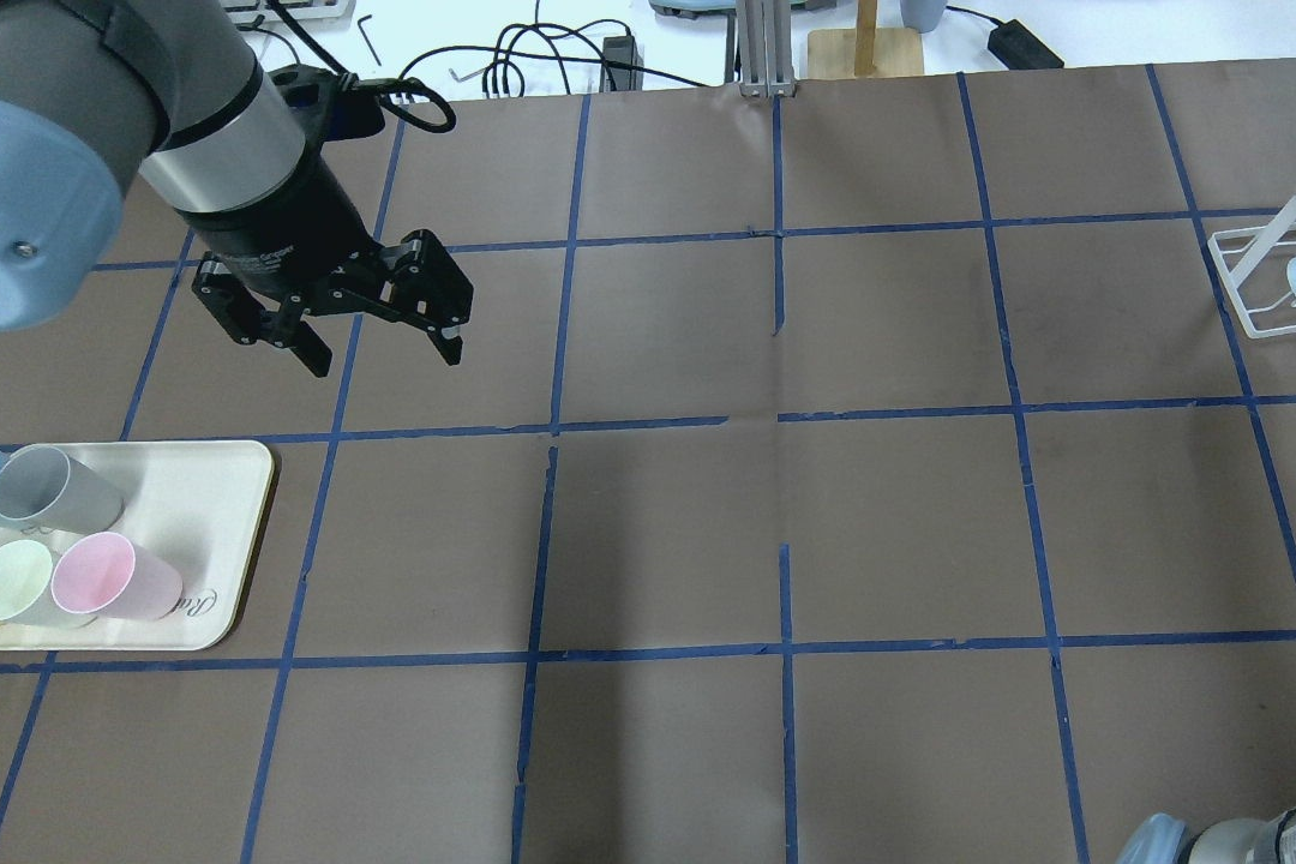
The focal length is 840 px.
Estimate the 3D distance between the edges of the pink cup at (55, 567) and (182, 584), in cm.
10.2
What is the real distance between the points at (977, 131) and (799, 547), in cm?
57.3
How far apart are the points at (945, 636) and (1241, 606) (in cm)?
27.5
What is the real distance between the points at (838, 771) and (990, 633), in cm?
18.8
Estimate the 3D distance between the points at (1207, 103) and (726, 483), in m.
0.760
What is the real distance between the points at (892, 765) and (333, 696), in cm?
52.4
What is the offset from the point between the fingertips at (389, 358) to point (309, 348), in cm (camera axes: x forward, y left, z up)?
-1.9, 4.5, 0.5
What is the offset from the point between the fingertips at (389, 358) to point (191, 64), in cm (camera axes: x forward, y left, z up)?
-21.8, -1.3, 10.6
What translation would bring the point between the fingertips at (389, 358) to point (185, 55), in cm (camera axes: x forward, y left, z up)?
-22.3, -1.4, 10.7
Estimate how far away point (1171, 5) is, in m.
1.208
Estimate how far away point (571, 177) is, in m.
1.037
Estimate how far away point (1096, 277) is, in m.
0.938
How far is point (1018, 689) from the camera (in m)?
0.762
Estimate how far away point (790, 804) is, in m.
0.725
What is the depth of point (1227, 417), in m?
0.861
